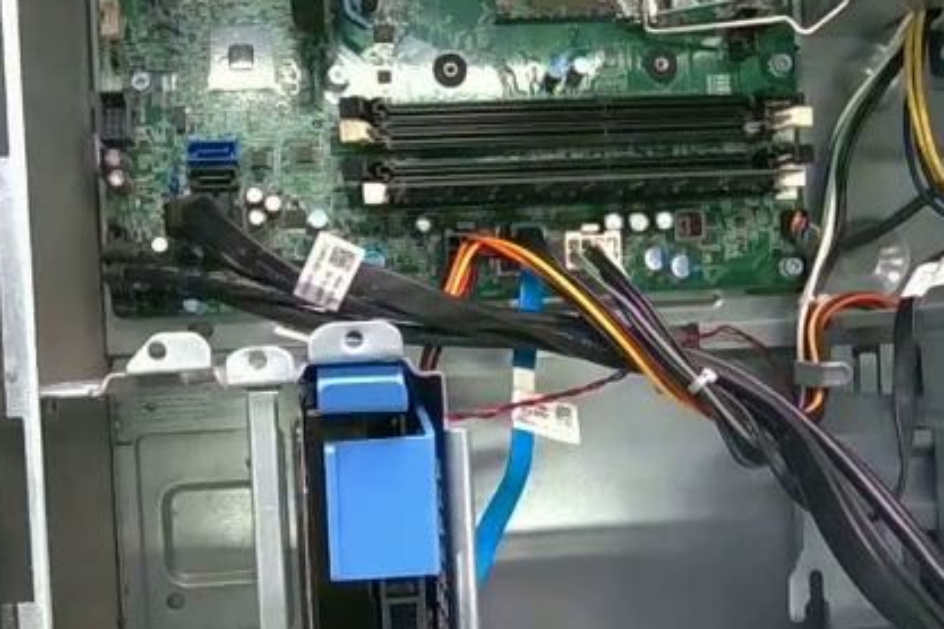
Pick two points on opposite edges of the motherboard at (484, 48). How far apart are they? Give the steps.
Real span: about 24.5 cm
Opposite edges: (98, 48), (795, 48)
Apparent span = 795 - 98 = 697 px
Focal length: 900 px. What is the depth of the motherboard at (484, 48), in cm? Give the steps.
Depth = focal length * real span / apparent span = 900 * 24.5 / 697 = 31.6 cm
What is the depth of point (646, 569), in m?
0.33
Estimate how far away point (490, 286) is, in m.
0.29
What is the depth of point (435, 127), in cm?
30.3
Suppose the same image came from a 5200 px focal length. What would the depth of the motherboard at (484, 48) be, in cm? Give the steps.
Depth = focal length * real span / apparent span = 5200 * 24.5 / 697 = 182.8 cm
